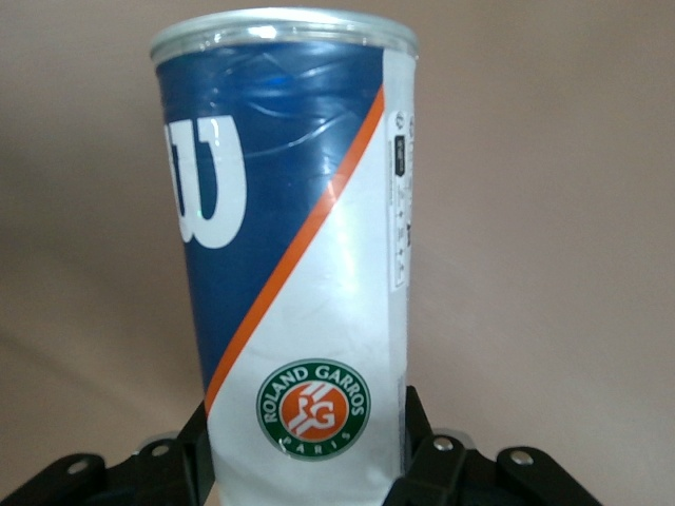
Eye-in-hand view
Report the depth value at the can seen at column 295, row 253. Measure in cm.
About 9.9 cm from the camera.
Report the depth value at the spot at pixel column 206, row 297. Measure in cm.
About 10.7 cm from the camera.
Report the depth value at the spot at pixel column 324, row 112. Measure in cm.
About 9.2 cm from the camera.
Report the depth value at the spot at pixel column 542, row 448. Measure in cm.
About 35.8 cm from the camera.
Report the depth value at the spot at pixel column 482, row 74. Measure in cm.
About 30.1 cm from the camera.
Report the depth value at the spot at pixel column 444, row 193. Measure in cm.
About 30.8 cm from the camera.
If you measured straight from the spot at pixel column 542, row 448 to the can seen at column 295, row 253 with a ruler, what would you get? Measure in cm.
Estimated: 36.4 cm.
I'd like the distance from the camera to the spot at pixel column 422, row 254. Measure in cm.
It's about 31.2 cm away.
